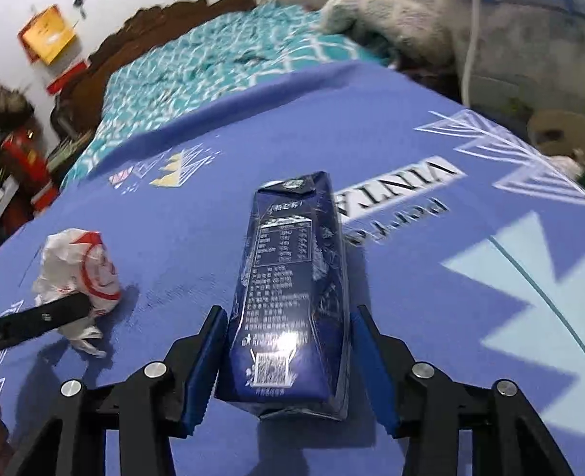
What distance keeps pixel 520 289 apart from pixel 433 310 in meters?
0.055

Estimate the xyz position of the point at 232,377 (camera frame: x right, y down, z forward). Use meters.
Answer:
(-0.021, 0.049, 0.094)

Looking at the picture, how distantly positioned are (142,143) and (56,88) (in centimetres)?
193.4

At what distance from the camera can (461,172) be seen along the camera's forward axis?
208mm

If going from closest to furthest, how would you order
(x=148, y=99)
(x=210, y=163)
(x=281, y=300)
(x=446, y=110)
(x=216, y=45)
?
(x=281, y=300) < (x=446, y=110) < (x=210, y=163) < (x=148, y=99) < (x=216, y=45)

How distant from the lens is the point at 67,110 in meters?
1.533

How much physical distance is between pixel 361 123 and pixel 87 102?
2.176 m

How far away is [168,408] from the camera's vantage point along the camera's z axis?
6.3cm

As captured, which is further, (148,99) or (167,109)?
(148,99)

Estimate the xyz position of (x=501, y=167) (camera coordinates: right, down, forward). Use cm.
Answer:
(17.4, -5.9, 19.6)

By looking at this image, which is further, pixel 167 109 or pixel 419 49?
pixel 167 109

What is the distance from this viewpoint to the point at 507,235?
15.3 centimetres

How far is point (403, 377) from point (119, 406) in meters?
0.077

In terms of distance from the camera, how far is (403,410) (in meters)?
0.063

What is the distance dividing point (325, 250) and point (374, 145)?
187 millimetres

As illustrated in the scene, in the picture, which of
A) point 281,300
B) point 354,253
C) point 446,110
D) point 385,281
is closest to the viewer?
point 281,300

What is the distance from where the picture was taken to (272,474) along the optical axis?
102mm

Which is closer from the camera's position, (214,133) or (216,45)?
(214,133)

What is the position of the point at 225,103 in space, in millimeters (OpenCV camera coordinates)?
(-116, -235, 472)

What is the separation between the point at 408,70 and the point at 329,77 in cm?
27.5

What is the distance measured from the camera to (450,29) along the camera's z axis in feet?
1.369

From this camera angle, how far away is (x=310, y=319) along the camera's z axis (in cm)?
10.0

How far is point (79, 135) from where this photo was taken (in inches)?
64.39
